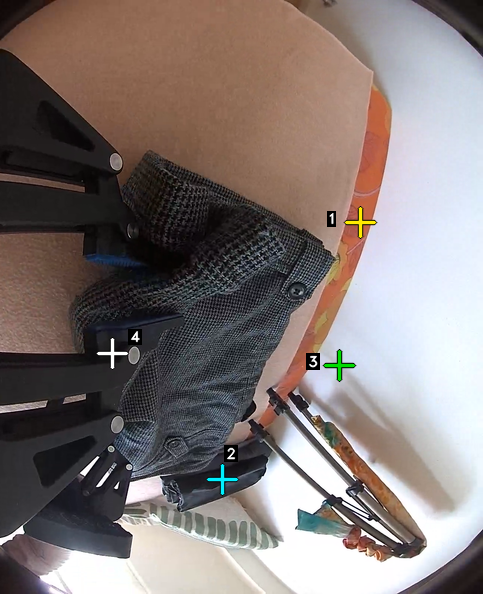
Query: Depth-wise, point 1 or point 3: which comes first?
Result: The closer one is point 1.
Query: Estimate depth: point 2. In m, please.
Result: 0.388 metres, roughly.
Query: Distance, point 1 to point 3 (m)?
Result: Best guess: 0.254 metres.
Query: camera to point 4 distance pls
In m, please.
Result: 0.066 metres.
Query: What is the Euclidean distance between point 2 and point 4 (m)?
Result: 0.514 metres
